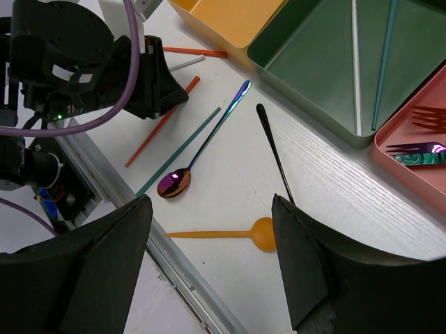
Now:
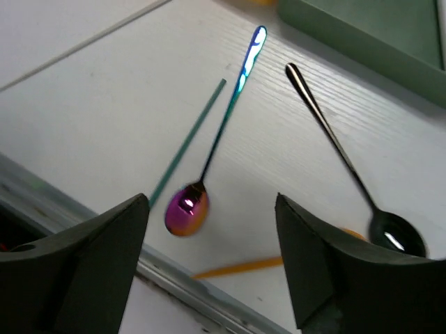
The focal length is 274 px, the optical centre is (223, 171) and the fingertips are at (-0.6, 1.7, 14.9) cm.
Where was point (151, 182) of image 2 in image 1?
[158, 165]
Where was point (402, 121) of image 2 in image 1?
[323, 151]
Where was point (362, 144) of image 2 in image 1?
[295, 162]
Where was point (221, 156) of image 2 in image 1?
[205, 154]
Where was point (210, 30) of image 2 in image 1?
[219, 79]
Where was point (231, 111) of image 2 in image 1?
[218, 127]
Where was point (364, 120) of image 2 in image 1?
[299, 146]
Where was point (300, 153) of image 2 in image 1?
[254, 161]
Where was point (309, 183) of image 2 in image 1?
[256, 182]
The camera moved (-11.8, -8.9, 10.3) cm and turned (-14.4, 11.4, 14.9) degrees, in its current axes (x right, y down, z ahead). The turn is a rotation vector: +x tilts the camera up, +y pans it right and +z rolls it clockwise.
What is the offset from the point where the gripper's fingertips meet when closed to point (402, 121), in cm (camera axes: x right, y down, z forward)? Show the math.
In image 1: (323, 151)
Lens distortion: small
With the camera's turn undone = (323, 151) rotated by (14.4, -11.4, -14.9) degrees = (252, 63)
Shift in x = 252 - 402 = -150 px
Pixels from centre = 252 - 223 = 29 px
Depth = (focal length × move right - pixels from centre × move ahead) / shift = (274 × (-11.8) - 29 × 10.3) / (-150) = (-3233.2 - 298.7) / (-150) = -3531.9 / (-150) = 23.5 cm
Right of the camera ≈ 15.6 cm
Down from the camera ≈ -4.3 cm
From the fingertips = (right, down, depth) - fingertips = (15.6, -4.3, 23.5) - (-0.6, 1.7, 14.9) = (16.2, -6.0, 8.6) cm
If I closed now, would that point be between the fingertips? no
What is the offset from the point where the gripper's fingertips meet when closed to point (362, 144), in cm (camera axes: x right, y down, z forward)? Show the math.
In image 1: (295, 162)
Lens distortion: small
With the camera's turn undone = (295, 162) rotated by (14.4, -11.4, -14.9) degrees = (227, 81)
Shift in x = 227 - 362 = -135 px
Pixels from centre = 227 - 223 = 4 px
Depth = (focal length × move right - pixels from centre × move ahead) / shift = (274 × (-11.8) - 4 × 10.3) / (-135) = (-3233.2 - 41.2) / (-135) = -3274.4 / (-135) = 24.3 cm
Right of the camera = (x - centre x) × depth / focal length = (362 - 223) × 24.3 / 274 = 12.3 cm
Down from the camera = (y - centre y) × depth / focal length = (144 - 171) × 24.3 / 274 = -2.4 cm
From the fingertips = (right, down, depth) - fingertips = (12.3, -2.4, 24.3) - (-0.6, 1.7, 14.9) = (12.9, -4.1, 9.4) cm
If I closed now, would that point be between the fingertips? no
